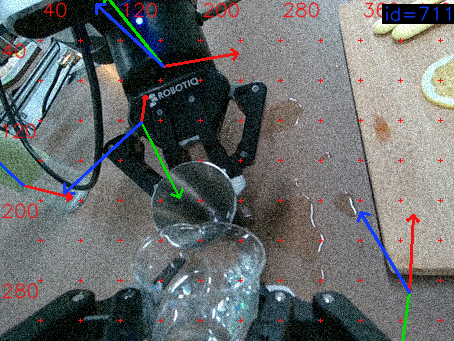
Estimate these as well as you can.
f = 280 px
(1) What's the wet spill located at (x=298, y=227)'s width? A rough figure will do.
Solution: 5 cm.
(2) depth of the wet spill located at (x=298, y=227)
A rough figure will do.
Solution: 25 cm.
